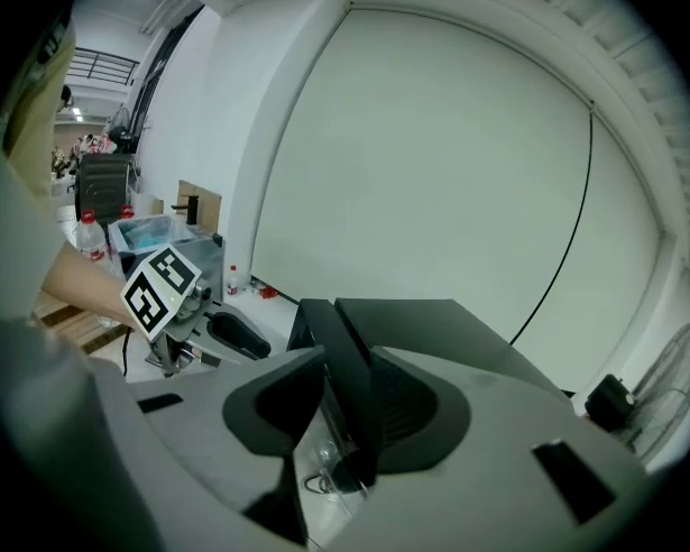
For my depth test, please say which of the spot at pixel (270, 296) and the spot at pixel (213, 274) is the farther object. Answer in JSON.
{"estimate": "spot at pixel (270, 296)"}
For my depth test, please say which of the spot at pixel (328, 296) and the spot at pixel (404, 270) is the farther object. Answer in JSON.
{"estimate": "spot at pixel (328, 296)"}
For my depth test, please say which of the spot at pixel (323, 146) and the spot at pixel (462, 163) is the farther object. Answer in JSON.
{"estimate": "spot at pixel (323, 146)"}
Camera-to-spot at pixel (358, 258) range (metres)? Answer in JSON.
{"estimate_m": 0.859}
